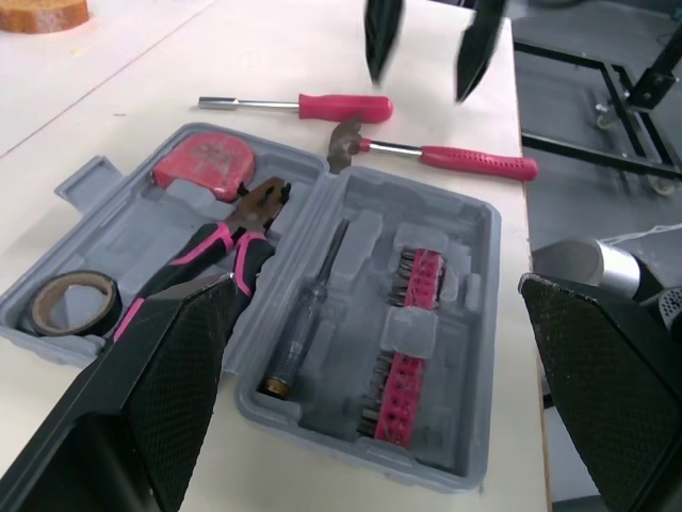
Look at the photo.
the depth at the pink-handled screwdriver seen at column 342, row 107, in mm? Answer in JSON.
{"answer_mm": 376}

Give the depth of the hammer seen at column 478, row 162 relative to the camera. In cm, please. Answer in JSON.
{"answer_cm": 35.2}

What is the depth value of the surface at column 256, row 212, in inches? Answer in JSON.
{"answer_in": 10.7}

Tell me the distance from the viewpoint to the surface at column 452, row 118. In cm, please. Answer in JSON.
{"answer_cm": 41.2}

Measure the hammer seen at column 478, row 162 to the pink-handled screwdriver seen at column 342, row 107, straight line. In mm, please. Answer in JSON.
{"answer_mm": 130}

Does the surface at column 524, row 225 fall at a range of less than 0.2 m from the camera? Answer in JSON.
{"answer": false}

